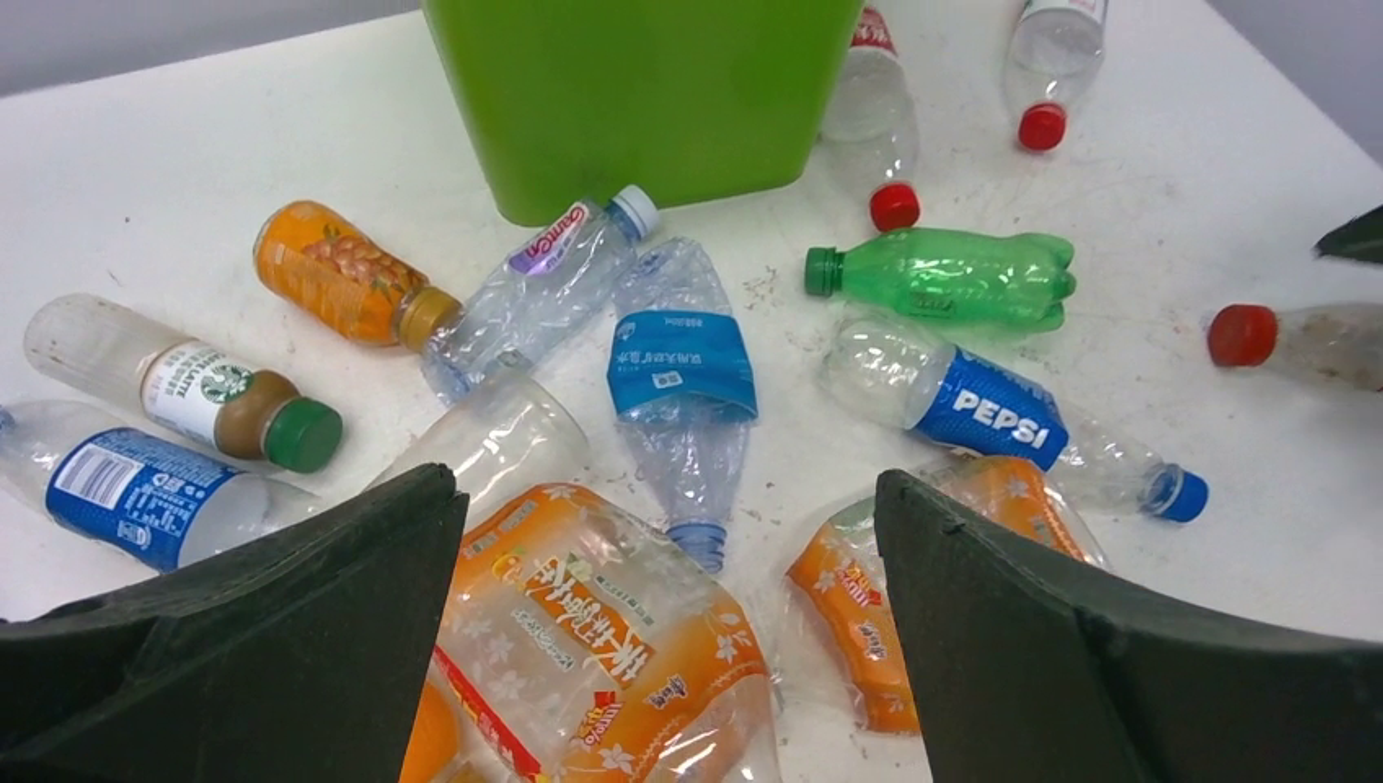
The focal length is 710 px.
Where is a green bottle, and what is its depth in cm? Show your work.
Location: (943, 276)
Edge pixels: (806, 271), (1075, 284)
Size in pixels = sqrt((1075 - 806)^2 + (284 - 271)^2) = 269 px
True size ≈ 15.8 cm
Depth = focal length * true size / size in pixels = 710 * 15.8 / 269 = 41.7 cm
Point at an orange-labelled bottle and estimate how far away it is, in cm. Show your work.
Location: (323, 268)
Edge pixels: (266, 225), (426, 338)
Size in pixels = sqrt((426 - 266)^2 + (338 - 225)^2) = 196 px
True size ≈ 11.1 cm
Depth = focal length * true size / size in pixels = 710 * 11.1 / 196 = 40.2 cm
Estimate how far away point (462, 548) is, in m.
0.311
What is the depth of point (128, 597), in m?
0.079
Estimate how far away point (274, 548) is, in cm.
9.5
